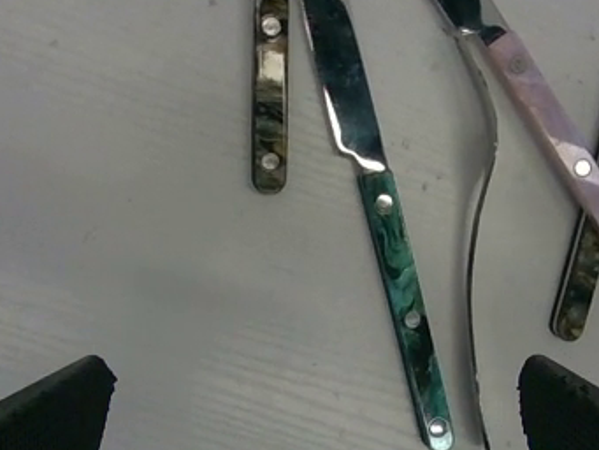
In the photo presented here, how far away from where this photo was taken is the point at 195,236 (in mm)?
254

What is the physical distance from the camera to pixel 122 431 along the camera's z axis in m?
0.255

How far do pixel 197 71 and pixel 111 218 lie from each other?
0.199 feet

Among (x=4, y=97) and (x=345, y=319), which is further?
(x=345, y=319)

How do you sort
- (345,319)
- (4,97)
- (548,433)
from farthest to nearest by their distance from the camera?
(345,319) → (4,97) → (548,433)

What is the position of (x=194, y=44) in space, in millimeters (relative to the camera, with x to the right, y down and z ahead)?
(-37, -63, 250)

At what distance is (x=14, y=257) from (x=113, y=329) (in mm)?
42

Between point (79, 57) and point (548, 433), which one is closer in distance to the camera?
point (548, 433)

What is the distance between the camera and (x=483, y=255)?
270mm

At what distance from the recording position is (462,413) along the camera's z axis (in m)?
0.273

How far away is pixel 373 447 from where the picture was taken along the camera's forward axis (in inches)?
10.58

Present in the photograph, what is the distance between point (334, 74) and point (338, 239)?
6.0cm

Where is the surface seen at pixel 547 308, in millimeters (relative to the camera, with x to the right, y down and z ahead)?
(102, 34, 275)

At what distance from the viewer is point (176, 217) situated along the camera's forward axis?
25.3 centimetres

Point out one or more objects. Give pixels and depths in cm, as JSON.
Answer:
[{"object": "teal-handled steel knife", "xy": [389, 241], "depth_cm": 25.8}, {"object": "slim plain steel fork", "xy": [473, 250], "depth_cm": 26.1}]

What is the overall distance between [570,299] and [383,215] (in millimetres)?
85

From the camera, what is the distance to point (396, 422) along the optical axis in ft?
0.884

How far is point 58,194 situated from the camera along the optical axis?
24.7cm
